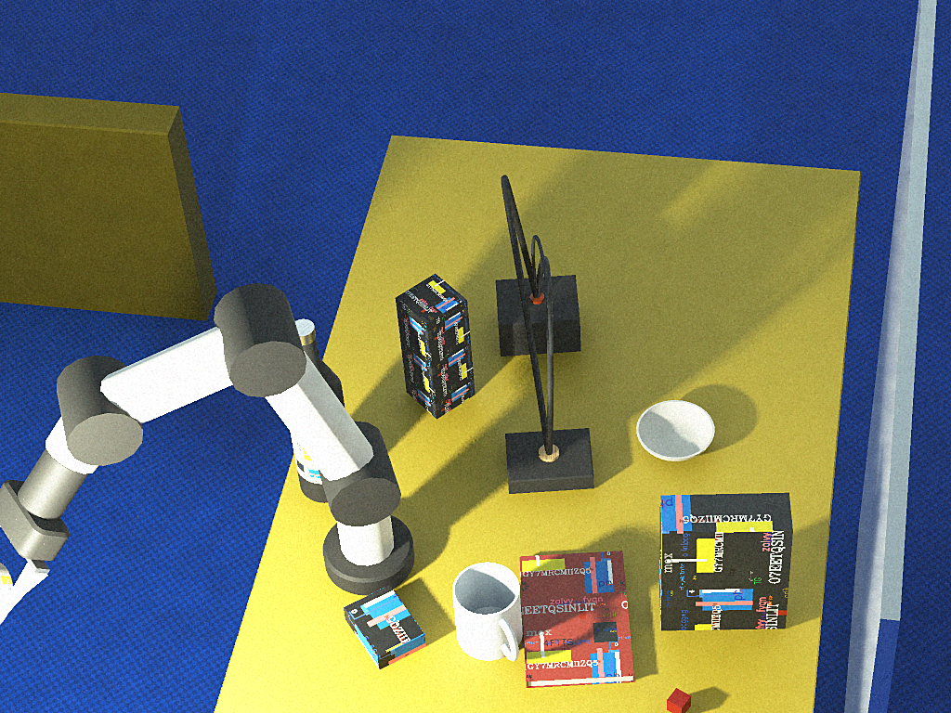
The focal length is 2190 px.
Q1. Quick check: how far is the spot at pixel (280, 432) from the bowl @ (675, 430)? Roughly is fine.
A1. ~1.4 meters

Q2. How far would I have to move to get from the mug @ (488, 612) to the block @ (678, 702) in a straight line? Roughly is fine.
A2. ~0.3 meters

Q3. What distance separates the box @ (384, 627) from the spot at pixel (58, 354)? Roughly is fine.
A3. ~1.8 meters

Q4. Checking: how far is the box @ (384, 627) from my camera right now? Roughly is fine.
A4. ~2.8 meters

Q5. Compute the depth of the bowl @ (675, 430) in camera coordinates. Roughly is fine.
A5. ~3.0 meters

Q6. What is the distance between the camera and the mug @ (488, 612)? Roughly is fine.
A6. ~2.8 meters

Q7. Where along the depth axis is the block @ (678, 702), counting from the camera? Roughly is fine.
A7. ~2.7 meters

Q8. Is the spot at pixel (282, 387) less than 4 meters away from where the picture was taken?
A8. Yes

